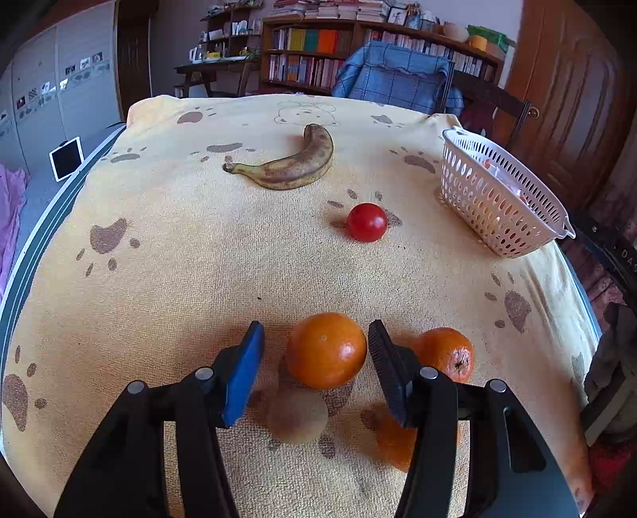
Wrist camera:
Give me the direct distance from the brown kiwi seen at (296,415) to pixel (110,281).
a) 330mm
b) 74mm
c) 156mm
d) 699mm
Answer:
c
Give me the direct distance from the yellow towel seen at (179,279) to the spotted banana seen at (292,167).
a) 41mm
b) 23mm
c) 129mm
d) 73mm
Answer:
c
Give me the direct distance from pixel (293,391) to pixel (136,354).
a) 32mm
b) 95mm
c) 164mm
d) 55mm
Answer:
b
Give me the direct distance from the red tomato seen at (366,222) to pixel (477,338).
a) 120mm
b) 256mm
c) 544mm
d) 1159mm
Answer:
a
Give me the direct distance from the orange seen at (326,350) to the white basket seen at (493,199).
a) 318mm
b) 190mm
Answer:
b
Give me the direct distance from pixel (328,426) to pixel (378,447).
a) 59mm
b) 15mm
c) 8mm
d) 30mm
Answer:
d
